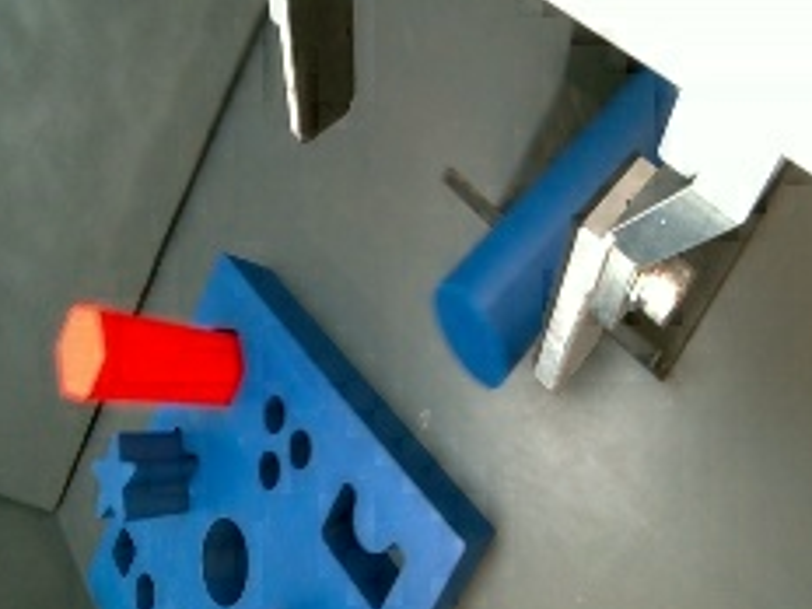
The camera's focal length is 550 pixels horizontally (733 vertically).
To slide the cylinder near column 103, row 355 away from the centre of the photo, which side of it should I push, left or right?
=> right
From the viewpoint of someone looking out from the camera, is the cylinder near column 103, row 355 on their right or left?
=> left
